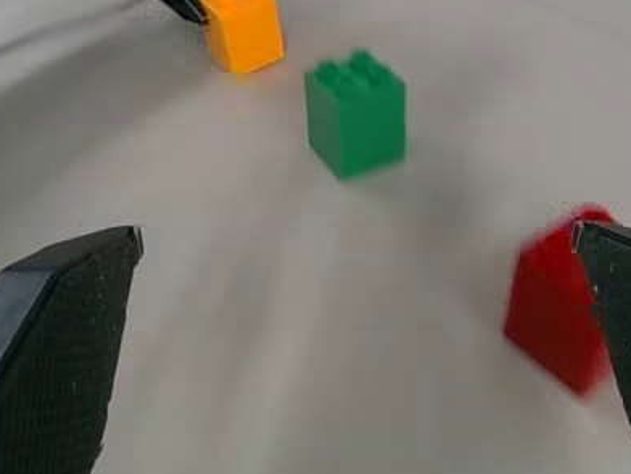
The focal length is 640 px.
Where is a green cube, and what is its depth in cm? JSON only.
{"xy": [356, 95], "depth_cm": 24.2}
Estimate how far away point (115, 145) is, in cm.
29.4
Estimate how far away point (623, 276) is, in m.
0.089
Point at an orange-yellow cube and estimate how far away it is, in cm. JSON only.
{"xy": [245, 33], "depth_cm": 32.8}
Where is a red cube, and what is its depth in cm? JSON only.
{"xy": [552, 326], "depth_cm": 17.6}
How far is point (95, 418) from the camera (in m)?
0.082
